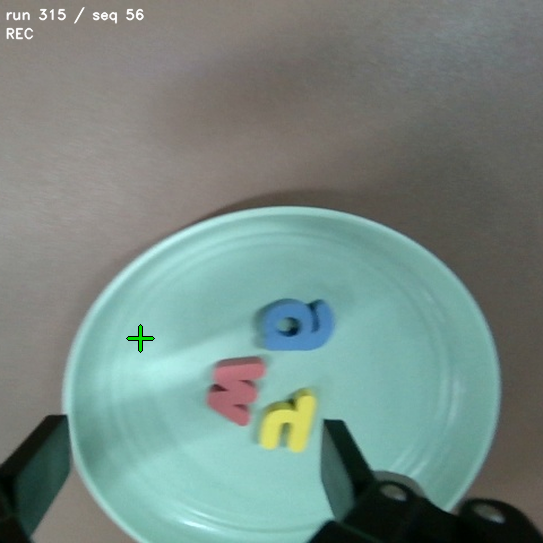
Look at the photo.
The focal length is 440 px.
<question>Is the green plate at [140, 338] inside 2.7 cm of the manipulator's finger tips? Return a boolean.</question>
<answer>false</answer>
